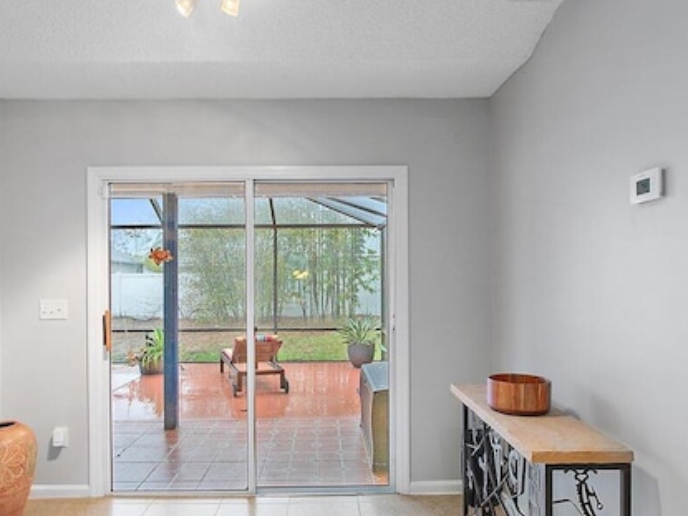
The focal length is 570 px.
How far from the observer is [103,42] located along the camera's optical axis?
2808mm

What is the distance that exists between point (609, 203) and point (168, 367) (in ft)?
9.11

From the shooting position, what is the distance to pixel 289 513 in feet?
10.6

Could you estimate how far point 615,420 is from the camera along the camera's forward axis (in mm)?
2066

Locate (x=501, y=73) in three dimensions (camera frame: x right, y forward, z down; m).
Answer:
(0.88, 3.24, -1.03)

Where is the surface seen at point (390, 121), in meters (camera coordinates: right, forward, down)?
(0.29, 3.65, -0.86)

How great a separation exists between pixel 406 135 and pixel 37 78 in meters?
2.20

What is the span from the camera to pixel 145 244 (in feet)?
12.0

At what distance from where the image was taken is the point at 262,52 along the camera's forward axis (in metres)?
2.92

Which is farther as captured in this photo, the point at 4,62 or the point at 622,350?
the point at 4,62

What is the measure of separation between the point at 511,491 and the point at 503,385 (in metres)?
0.54

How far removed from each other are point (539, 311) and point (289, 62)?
1807 millimetres

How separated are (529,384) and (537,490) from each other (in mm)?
542

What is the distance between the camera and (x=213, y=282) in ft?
11.9

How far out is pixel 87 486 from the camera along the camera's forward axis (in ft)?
11.4

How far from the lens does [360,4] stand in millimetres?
2542

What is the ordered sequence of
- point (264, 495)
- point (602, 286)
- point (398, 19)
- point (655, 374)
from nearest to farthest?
point (655, 374) → point (602, 286) → point (398, 19) → point (264, 495)

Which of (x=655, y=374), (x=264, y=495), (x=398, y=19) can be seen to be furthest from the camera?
(x=264, y=495)

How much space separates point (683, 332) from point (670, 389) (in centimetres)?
19

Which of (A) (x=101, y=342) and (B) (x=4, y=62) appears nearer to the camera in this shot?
(B) (x=4, y=62)

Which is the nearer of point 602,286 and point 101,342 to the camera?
point 602,286

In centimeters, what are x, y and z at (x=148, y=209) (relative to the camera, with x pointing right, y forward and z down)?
(-127, 365, -31)

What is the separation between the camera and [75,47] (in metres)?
2.83
